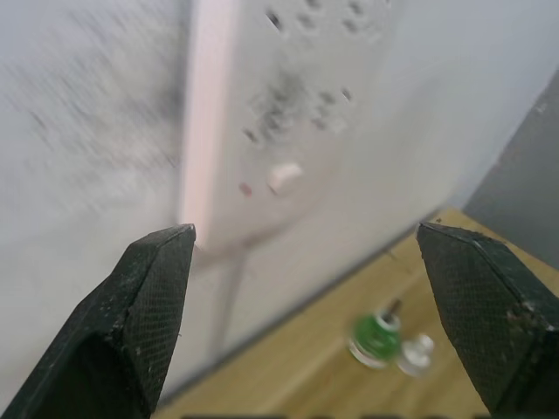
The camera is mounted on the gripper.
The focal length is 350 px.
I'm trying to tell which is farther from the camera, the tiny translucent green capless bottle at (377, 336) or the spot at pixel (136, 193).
My answer is the tiny translucent green capless bottle at (377, 336).
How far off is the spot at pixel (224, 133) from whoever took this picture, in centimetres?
Depth: 12.8 cm.
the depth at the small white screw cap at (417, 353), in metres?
0.332 m, roughly.
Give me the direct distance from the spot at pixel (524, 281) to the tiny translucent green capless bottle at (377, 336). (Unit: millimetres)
Around 289 mm.
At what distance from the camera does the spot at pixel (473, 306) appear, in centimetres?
The spot at pixel (473, 306) sits about 7.5 cm away.
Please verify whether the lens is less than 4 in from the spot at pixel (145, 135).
Nope.
